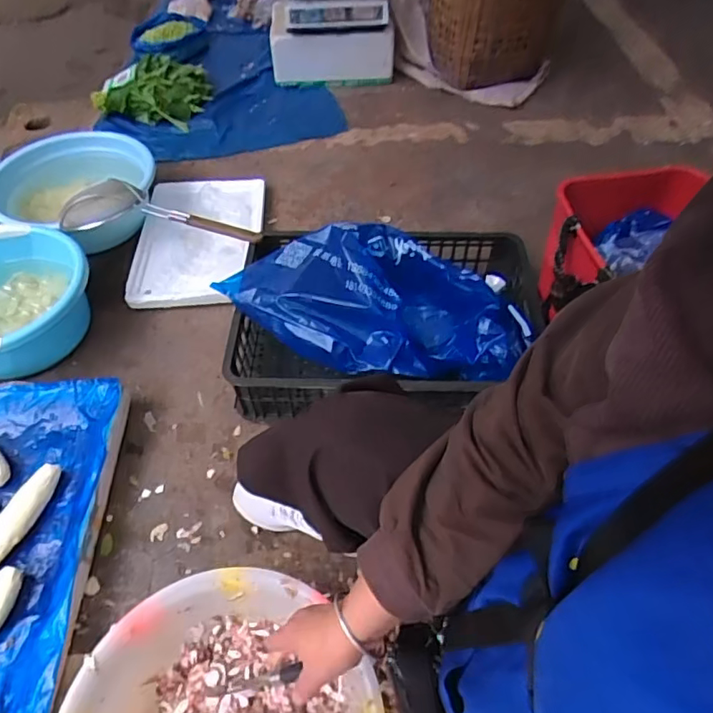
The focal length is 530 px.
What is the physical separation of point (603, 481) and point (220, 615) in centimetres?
67.7

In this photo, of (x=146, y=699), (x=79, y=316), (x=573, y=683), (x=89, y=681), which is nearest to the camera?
(x=573, y=683)

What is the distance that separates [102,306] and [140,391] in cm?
31.0

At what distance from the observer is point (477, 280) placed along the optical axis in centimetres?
101.9

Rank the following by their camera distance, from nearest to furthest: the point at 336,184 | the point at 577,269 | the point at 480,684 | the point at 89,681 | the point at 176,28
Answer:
1. the point at 480,684
2. the point at 89,681
3. the point at 577,269
4. the point at 336,184
5. the point at 176,28

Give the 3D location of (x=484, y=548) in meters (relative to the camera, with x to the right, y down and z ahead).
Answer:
(0.095, 0.142, 0.389)

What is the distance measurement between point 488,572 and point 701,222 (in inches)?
10.97

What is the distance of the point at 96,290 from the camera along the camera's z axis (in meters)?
1.225

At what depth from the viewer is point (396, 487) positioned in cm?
43.6

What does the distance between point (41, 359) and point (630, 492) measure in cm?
110.5

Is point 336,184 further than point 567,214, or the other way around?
point 336,184

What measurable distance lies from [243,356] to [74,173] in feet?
2.546

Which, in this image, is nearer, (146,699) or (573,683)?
(573,683)

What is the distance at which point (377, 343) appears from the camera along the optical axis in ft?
3.142

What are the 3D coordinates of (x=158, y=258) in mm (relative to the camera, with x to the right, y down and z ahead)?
(-462, -228, 1230)

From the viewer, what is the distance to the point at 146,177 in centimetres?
142.9

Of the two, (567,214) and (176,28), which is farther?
(176,28)

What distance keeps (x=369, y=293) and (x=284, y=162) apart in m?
0.808

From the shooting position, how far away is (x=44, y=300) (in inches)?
44.37

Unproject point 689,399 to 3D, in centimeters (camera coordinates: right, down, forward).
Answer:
(13.5, 1.8, 21.4)

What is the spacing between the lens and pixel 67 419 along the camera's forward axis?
3.160 ft

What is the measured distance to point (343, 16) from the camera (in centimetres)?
172.0

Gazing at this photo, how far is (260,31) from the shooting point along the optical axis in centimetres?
219.8
